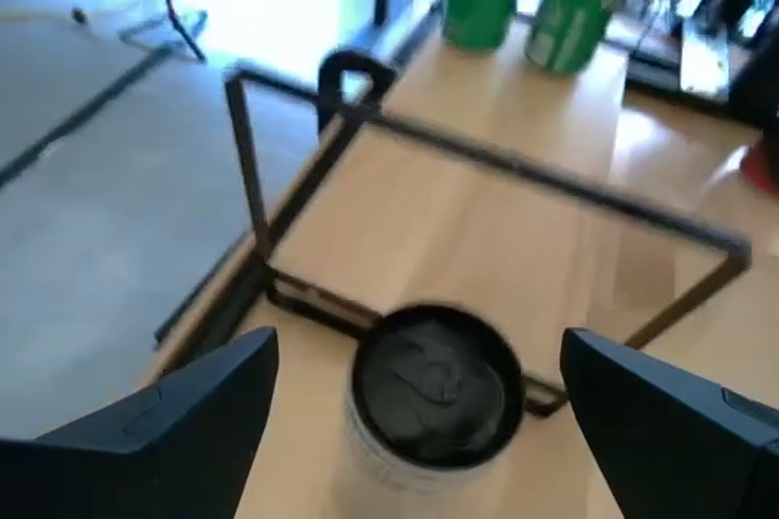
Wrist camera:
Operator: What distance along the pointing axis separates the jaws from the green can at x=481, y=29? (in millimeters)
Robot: 388
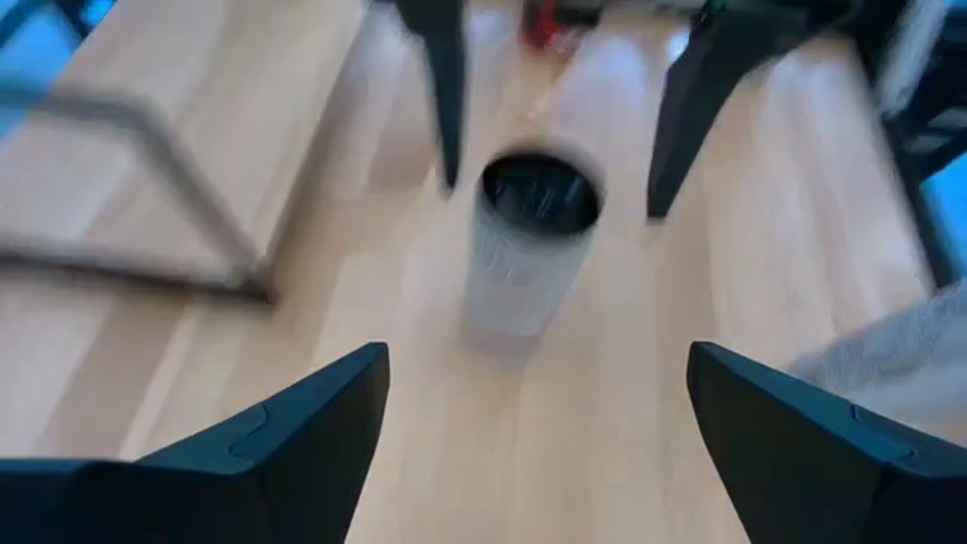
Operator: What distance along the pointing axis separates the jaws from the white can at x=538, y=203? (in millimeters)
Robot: 124
